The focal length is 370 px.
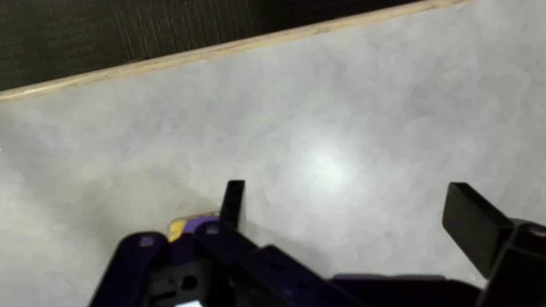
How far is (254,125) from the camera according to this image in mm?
511

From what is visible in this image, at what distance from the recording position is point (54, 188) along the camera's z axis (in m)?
0.483

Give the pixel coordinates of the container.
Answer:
(177, 228)

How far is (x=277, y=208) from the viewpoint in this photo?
21.38 inches

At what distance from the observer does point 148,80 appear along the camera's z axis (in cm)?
47.4

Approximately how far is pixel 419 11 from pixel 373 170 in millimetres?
232

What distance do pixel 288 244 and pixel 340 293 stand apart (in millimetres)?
502

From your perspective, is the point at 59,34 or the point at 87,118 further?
the point at 59,34

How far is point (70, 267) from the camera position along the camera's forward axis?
514mm

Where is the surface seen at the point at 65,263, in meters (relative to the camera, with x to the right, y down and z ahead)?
(-0.283, 0.151, 0.511)

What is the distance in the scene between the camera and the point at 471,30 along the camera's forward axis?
52.2 centimetres

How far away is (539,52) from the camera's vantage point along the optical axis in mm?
554

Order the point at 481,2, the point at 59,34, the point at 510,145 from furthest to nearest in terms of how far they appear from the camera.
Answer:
the point at 59,34 → the point at 510,145 → the point at 481,2

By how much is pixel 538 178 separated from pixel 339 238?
1.219 feet

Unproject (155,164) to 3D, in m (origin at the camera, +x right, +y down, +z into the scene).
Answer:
(-0.159, 0.015, 0.501)

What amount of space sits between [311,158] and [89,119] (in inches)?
11.74

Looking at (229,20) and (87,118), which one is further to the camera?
(229,20)

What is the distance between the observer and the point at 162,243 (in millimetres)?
107
